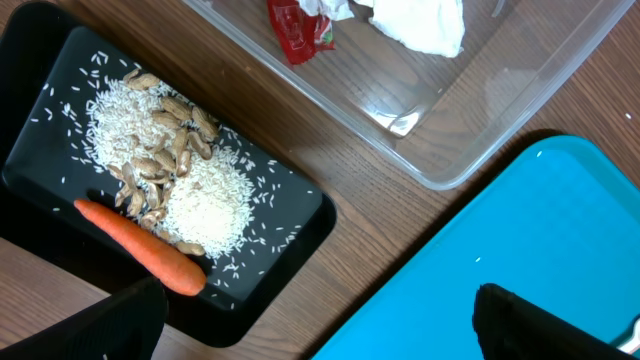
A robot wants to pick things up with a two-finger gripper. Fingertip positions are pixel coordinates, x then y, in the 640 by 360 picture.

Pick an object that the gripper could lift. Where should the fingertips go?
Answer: [[155, 280], [159, 215]]

